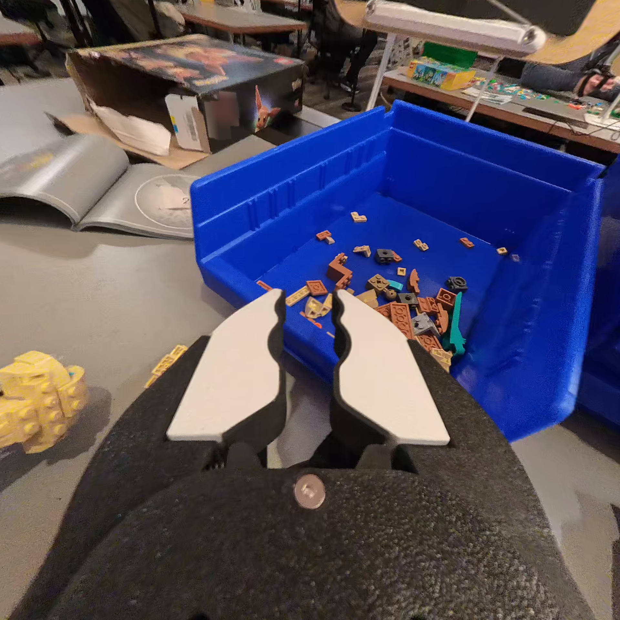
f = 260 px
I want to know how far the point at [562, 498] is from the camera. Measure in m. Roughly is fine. It's roughly 0.17 m from the lens.
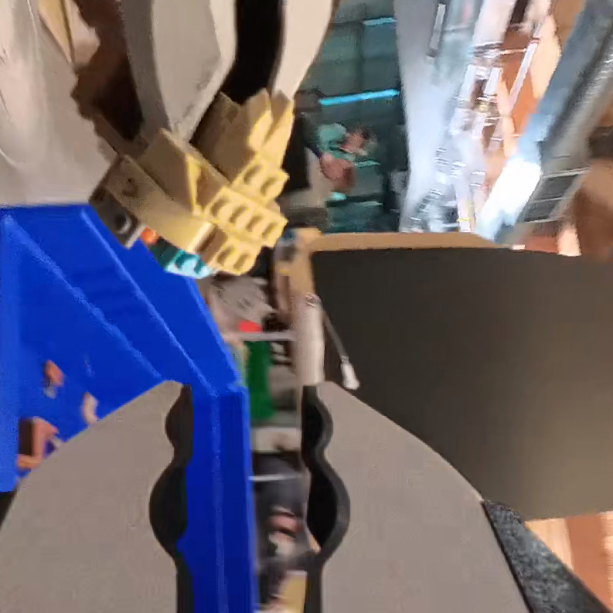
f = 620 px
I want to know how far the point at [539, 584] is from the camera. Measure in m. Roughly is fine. It's roughly 0.08 m from the lens.
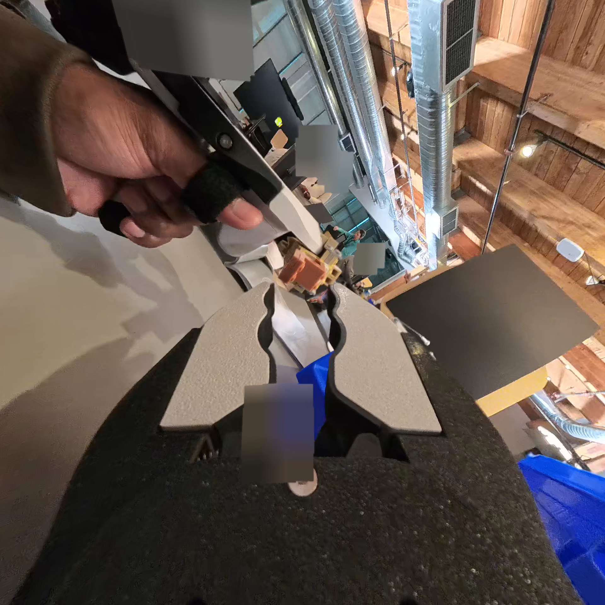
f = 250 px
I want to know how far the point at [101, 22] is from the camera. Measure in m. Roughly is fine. It's roughly 0.12 m from the lens.
